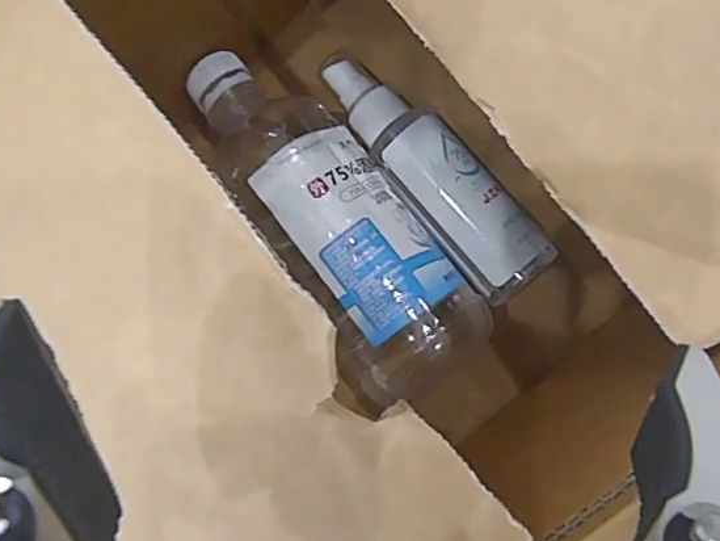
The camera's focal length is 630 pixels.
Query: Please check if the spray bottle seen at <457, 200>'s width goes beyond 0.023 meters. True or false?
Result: true
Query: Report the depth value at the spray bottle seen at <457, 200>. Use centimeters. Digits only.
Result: 28.0
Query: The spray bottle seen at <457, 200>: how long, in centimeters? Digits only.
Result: 13.9
